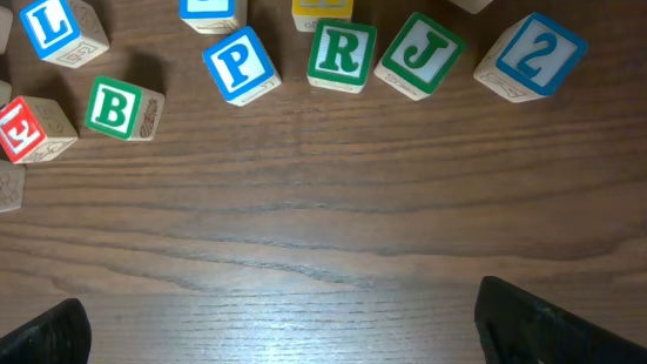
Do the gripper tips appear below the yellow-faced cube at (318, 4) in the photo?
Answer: Yes.
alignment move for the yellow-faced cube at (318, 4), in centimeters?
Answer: Roughly 2.3cm right and 7.3cm up.
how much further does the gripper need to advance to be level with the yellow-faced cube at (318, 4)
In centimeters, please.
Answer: That'd be 13.6cm.
